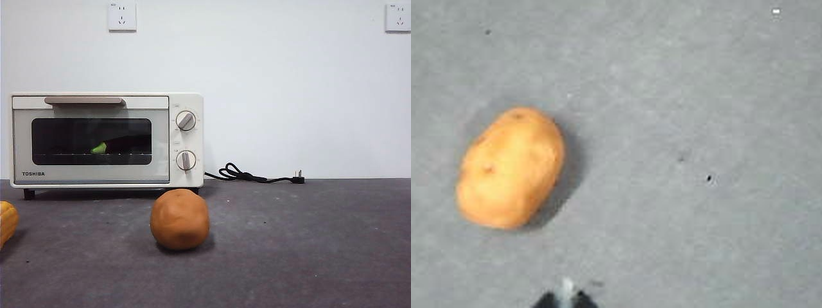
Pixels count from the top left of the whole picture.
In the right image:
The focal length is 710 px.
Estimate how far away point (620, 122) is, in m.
0.530
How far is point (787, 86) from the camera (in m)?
0.532
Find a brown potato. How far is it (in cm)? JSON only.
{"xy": [511, 166], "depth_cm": 46.4}
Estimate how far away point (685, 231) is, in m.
0.491
